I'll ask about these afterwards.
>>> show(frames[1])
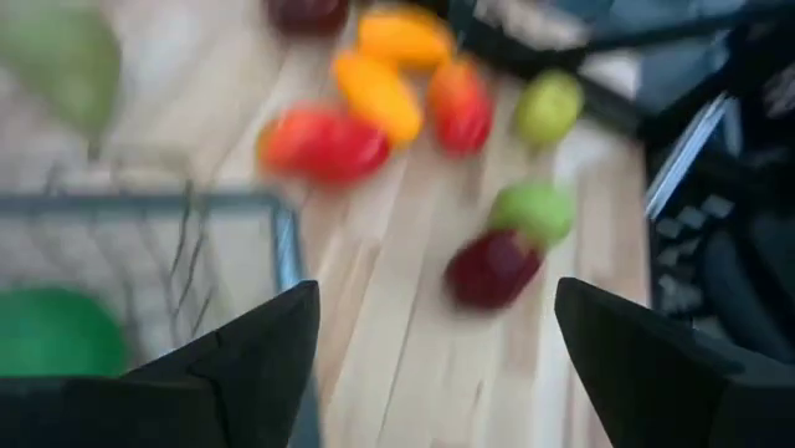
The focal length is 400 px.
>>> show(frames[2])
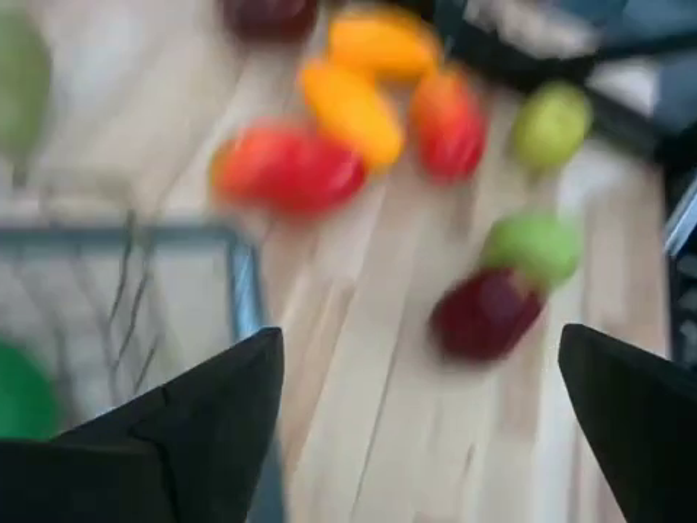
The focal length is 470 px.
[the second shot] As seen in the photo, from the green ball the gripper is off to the left.
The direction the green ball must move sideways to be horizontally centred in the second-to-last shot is left.
